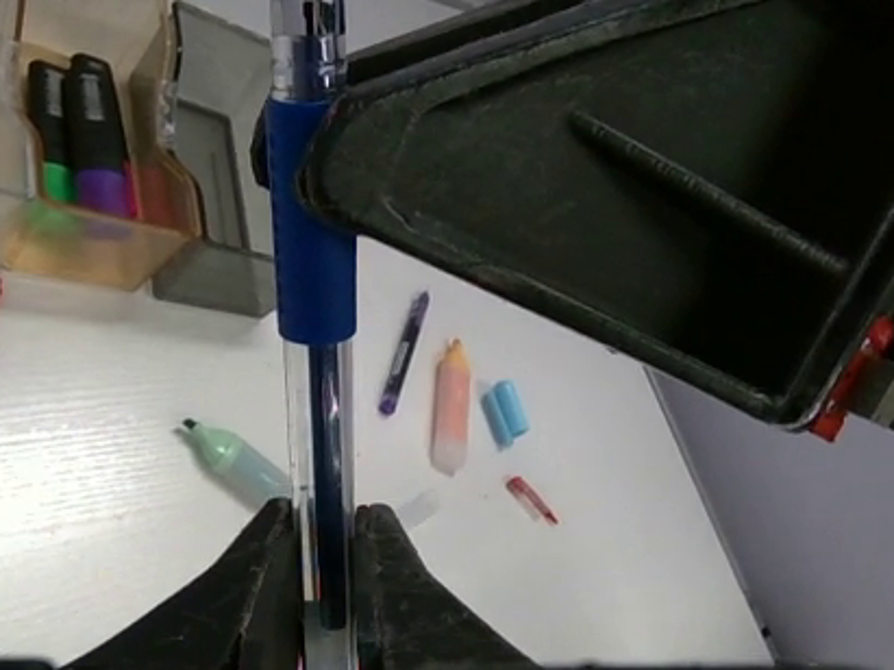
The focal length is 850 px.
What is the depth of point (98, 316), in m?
0.434
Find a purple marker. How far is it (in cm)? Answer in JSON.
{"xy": [103, 179], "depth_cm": 42.7}
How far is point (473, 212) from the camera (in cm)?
10.3
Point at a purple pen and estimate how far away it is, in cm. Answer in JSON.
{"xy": [423, 303], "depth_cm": 60.4}
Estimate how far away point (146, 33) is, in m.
0.472
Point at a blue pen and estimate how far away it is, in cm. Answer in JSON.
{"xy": [316, 255], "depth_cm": 10.2}
